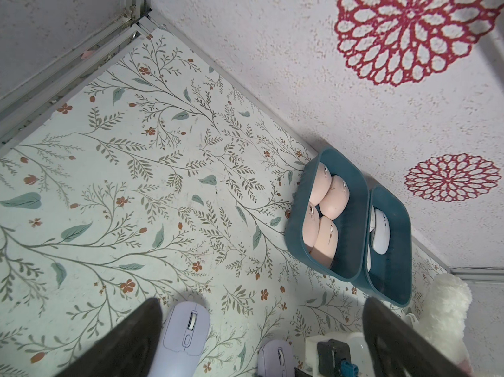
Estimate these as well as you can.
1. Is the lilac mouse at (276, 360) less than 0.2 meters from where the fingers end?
no
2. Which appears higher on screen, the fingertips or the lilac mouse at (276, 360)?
the fingertips
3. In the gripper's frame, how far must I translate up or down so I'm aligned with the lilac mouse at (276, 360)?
down by 0.288 meters
